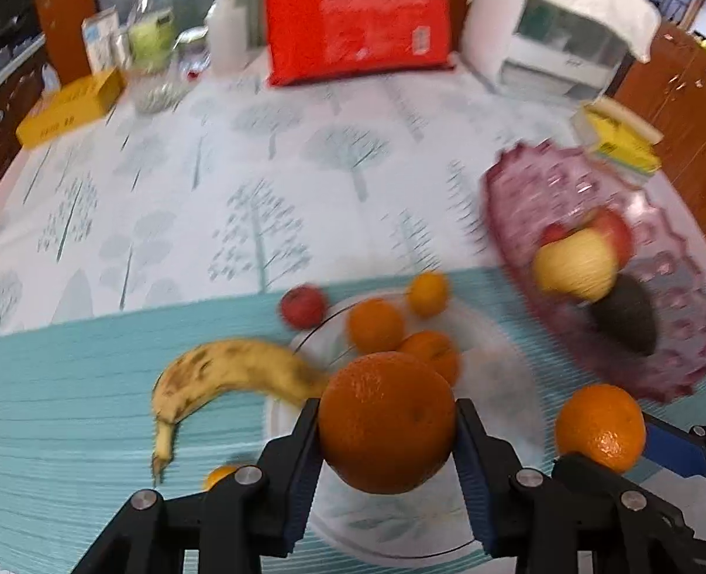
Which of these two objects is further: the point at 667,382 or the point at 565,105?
the point at 565,105

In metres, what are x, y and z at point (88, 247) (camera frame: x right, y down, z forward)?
(-0.265, -0.046, 0.287)

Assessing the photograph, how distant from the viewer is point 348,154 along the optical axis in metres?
0.367

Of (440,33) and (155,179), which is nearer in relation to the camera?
(155,179)

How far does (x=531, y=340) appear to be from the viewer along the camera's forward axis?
27.0 centimetres

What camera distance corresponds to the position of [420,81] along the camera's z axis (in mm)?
479

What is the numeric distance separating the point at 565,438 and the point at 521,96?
578mm

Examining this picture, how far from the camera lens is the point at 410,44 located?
1.440 ft

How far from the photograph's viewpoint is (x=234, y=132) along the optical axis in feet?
1.247

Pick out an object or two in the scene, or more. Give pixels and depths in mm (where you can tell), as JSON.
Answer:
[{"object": "yellow box", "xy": [70, 106]}, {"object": "teal striped mat", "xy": [64, 390]}, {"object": "white appliance", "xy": [555, 36], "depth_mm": 388}, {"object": "red bag", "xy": [357, 33], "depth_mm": 400}, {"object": "banana", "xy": [228, 370], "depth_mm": 213}, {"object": "red fruit", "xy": [302, 305], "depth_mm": 241}]

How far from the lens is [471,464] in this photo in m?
0.083

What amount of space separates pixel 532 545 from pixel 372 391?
0.194 ft

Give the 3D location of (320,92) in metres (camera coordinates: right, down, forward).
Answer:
(-0.048, -0.263, 0.435)

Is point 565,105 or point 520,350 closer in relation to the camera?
point 520,350

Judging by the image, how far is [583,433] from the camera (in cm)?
10.0

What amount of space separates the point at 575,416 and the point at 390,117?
15.91 inches

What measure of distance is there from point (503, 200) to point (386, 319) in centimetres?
15.0

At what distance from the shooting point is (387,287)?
285mm
